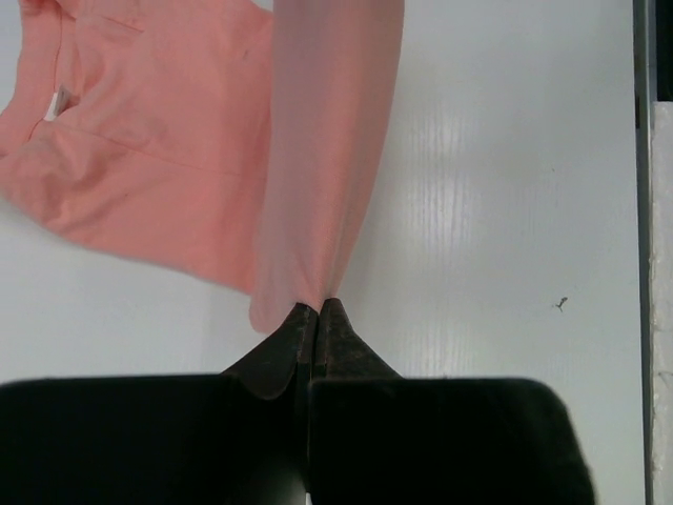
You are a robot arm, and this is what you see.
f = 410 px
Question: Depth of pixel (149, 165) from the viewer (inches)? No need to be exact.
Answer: Seen from the camera, pixel (149, 165) lies at a depth of 13 inches.

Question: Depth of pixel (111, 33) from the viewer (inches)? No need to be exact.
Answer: Seen from the camera, pixel (111, 33) lies at a depth of 13 inches.

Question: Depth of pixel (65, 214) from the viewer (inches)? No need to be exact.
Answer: Seen from the camera, pixel (65, 214) lies at a depth of 12 inches.

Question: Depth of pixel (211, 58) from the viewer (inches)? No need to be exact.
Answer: Seen from the camera, pixel (211, 58) lies at a depth of 13 inches.

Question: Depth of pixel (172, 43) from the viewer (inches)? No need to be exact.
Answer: Seen from the camera, pixel (172, 43) lies at a depth of 13 inches.

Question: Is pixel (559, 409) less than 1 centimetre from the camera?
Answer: No.

